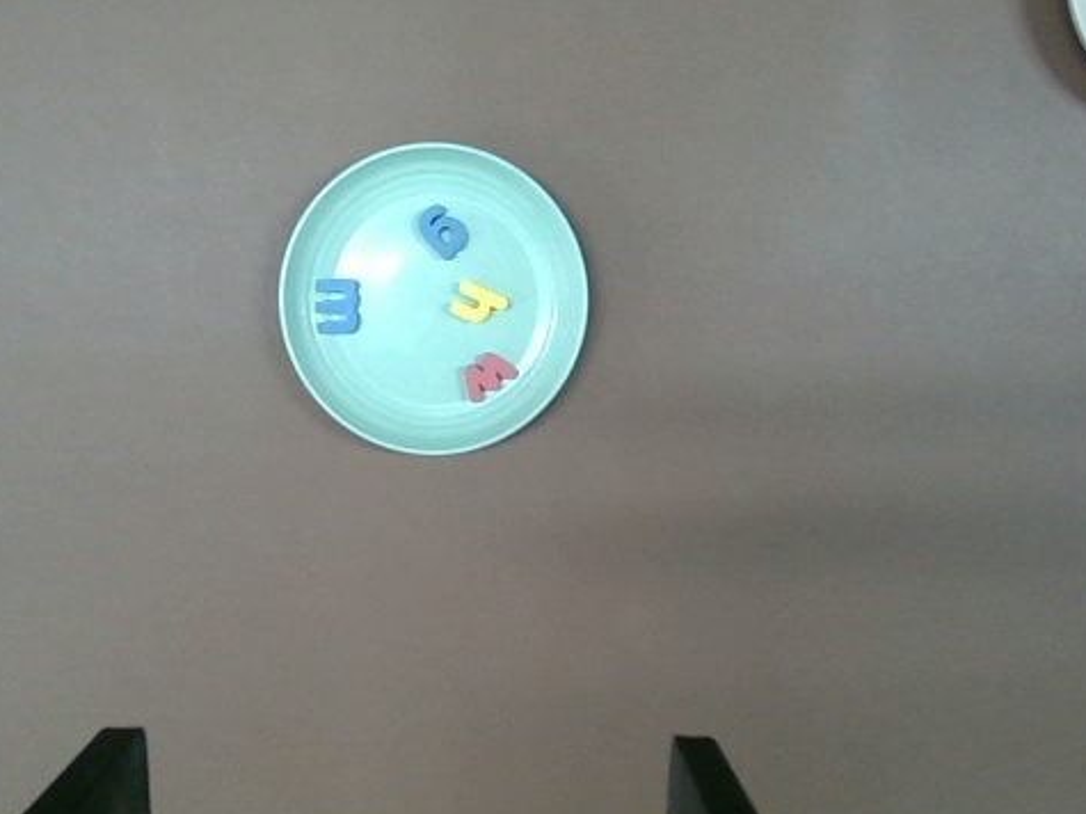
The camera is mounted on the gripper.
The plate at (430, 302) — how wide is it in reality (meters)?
0.199 meters
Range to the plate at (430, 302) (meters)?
0.589 meters
